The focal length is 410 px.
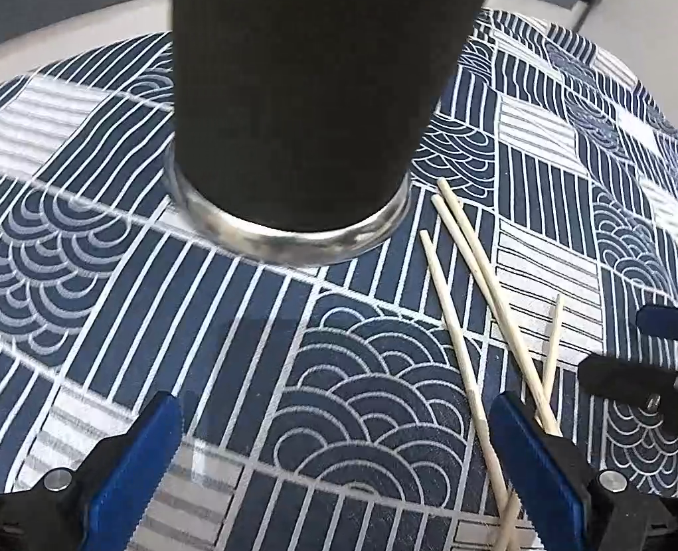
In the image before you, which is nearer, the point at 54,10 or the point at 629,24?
the point at 54,10

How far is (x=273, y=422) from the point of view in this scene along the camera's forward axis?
127 millimetres

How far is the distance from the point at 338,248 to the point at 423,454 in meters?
0.086

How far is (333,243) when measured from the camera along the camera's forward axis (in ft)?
0.536

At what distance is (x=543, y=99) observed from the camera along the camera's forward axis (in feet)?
0.962

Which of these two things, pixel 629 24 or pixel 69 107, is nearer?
pixel 69 107

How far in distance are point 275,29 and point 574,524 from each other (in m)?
0.131

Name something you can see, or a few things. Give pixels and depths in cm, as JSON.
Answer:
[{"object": "blue-and-white patterned tablecloth", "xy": [269, 516], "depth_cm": 11.1}]

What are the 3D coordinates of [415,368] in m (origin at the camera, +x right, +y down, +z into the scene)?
(0.029, 0.035, 0.148)

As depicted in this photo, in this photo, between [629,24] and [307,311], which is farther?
[629,24]

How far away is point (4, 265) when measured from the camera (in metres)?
0.129

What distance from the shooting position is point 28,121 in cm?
17.0

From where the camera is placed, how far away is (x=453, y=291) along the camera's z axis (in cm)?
17.0

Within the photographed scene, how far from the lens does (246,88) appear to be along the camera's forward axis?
0.106m

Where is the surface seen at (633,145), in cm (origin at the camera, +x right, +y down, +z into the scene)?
(28.9, -12.9, 30.9)

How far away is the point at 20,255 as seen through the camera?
133 mm

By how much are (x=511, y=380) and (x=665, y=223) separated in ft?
0.783
